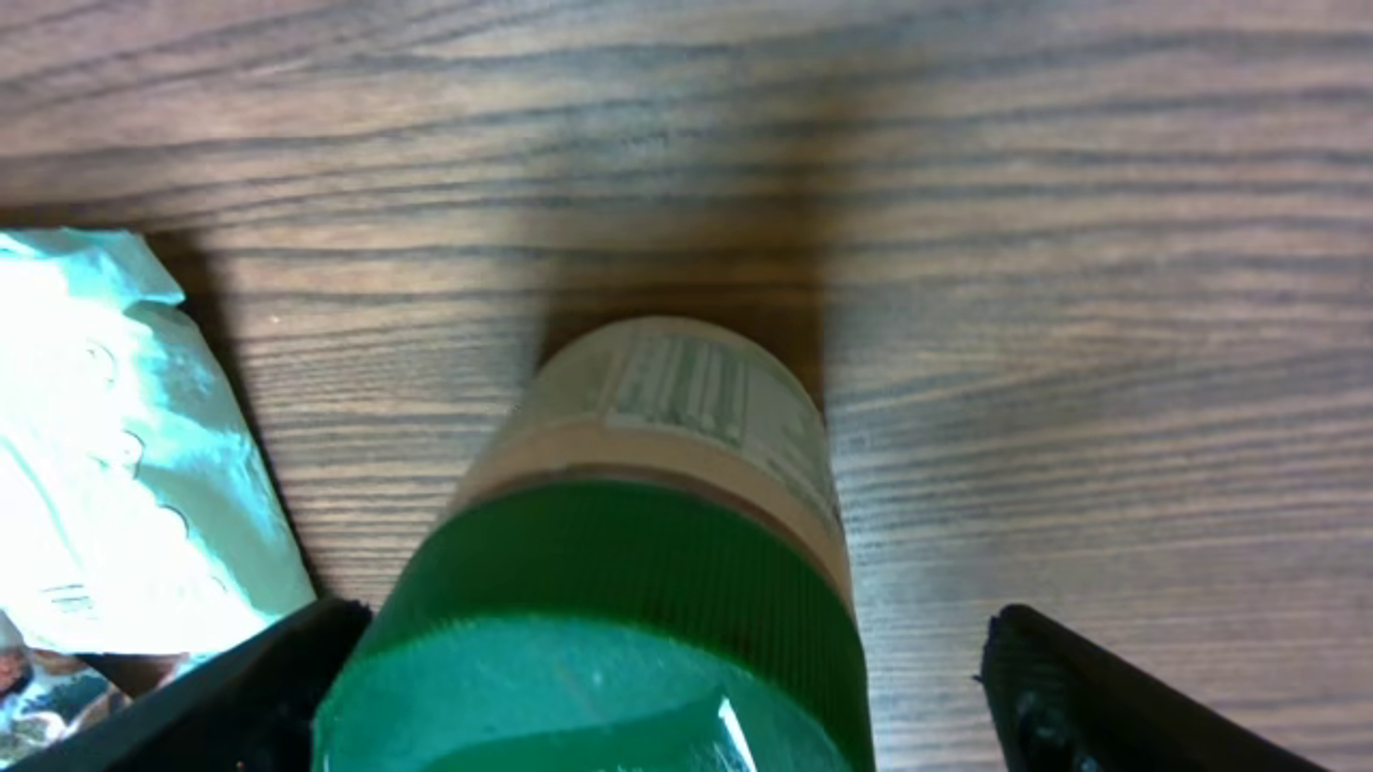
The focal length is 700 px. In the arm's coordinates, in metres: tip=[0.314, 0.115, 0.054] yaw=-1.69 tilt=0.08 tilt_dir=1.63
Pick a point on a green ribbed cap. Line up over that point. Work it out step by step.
Green ribbed cap: pixel (608, 631)
Where the gripper would land: (705, 423)
Offset right in the picture ≈ -0.005 m
Offset up in the picture ≈ 0.024 m, after correcting for the viewing angle (in raw pixels, the point is below the landing spot)
Picture right, in the arm's axes = (cos(yaw), sin(yaw)) = (cos(-1.69), sin(-1.69)) = (-0.119, -0.993)
Picture up, in the arm's axes = (-sin(yaw), cos(yaw)) = (0.993, -0.119)
Move = offset right × picture right + offset up × picture up = -0.005 × (-0.119, -0.993) + 0.024 × (0.993, -0.119) = (0.024, 0.002) m
Goal = tip + move = (0.314, 0.115) + (0.024, 0.002) = (0.338, 0.117) m
Length of the move = √(0.024² + 0.002²) = 0.024 m
Already lined up (within 0.02 m)? 0.024 ≥ 0.02, so no
